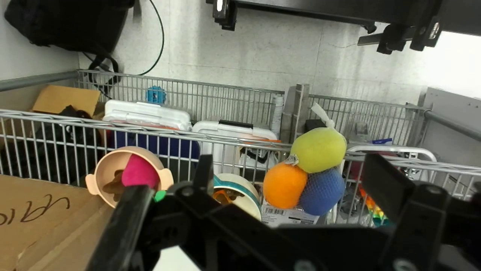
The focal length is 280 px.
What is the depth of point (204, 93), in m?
1.167
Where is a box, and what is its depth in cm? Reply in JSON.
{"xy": [54, 217], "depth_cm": 45.3}
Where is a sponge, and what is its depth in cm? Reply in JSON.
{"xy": [286, 178], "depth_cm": 43.8}
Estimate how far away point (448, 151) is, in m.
0.913
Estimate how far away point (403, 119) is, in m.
1.090
